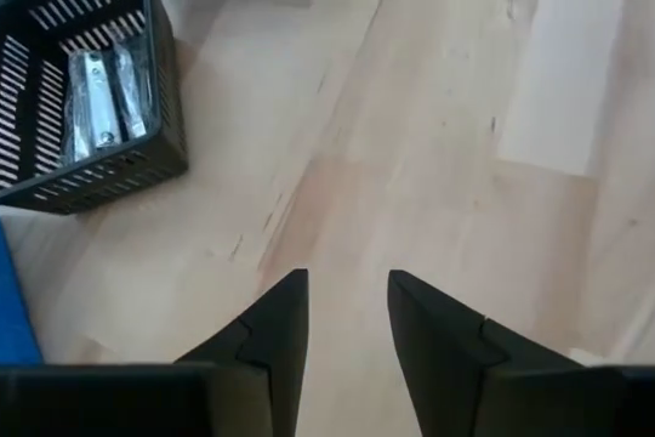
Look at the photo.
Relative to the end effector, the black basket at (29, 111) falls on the left.
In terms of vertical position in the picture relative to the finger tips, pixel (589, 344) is further down.
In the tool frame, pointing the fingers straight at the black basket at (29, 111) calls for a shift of 0.192 metres left and 0.038 metres up.
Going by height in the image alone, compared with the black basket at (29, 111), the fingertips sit lower.
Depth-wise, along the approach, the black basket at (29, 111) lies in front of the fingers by 0.159 metres.
